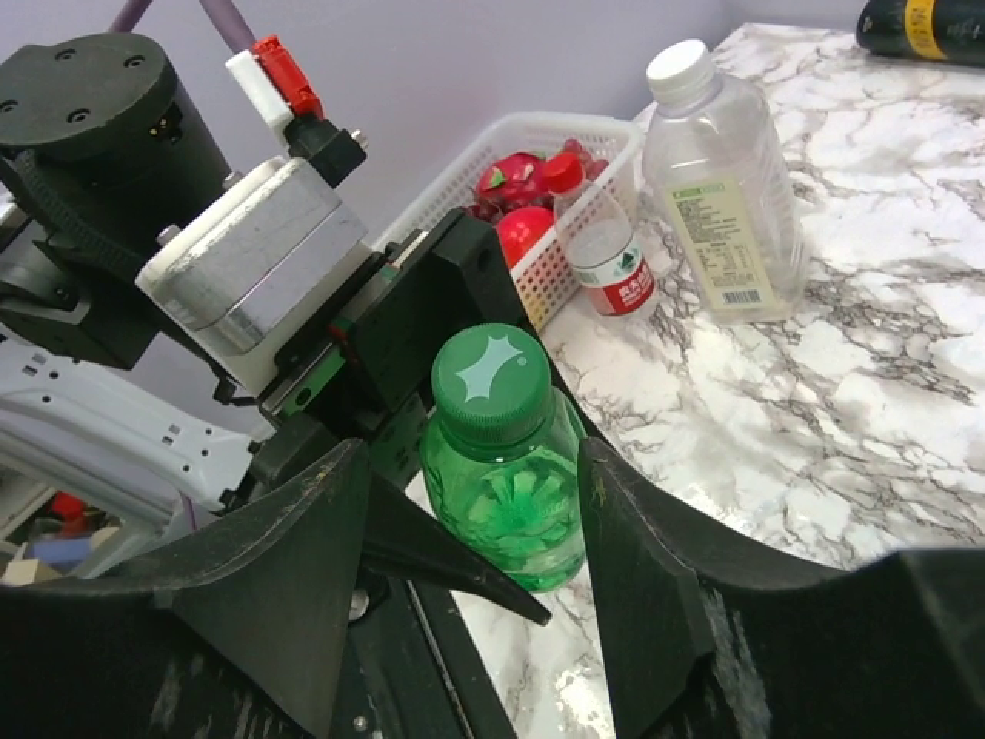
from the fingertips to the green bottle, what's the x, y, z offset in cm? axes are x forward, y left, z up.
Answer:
(-0.4, -0.8, 0.5)
